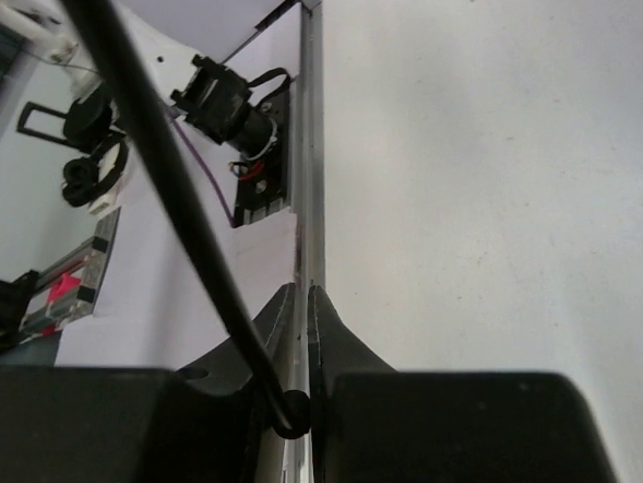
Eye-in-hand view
From this vantage point, how far off is the point at (x=103, y=186) in cm? Leave out the unit. Answer: 96.8
Camera-to-point at (x=278, y=220) range in cm? Leave out the unit. Answer: 52.6
Between the point at (x=501, y=132) and the point at (x=260, y=236), which is at greater depth? Answer: point at (x=260, y=236)
Which object, the point at (x=231, y=256) or the point at (x=25, y=212), has more distance to the camera? Answer: point at (x=25, y=212)
Depth to the point at (x=449, y=108), please. I need it in cm. Leave out the unit. Answer: 42.1
